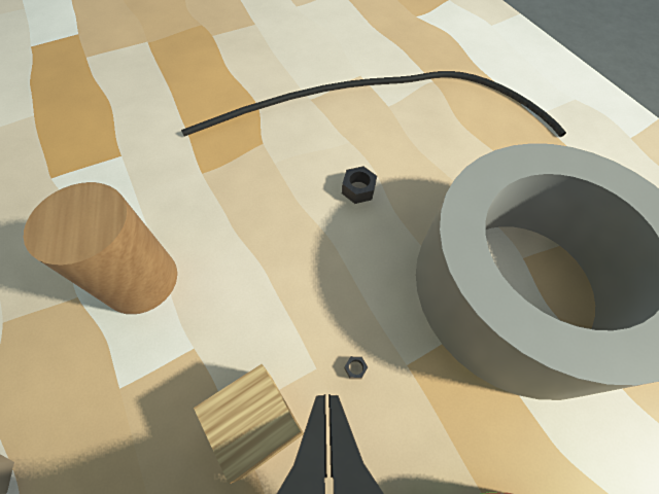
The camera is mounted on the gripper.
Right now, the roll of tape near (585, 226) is 15.9 cm from the gripper tips.
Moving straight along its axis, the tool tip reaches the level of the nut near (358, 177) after 10.9 cm.
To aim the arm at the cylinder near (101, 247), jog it 8.6 cm left and 6.0 cm up.
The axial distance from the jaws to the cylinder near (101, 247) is 1.5 cm.
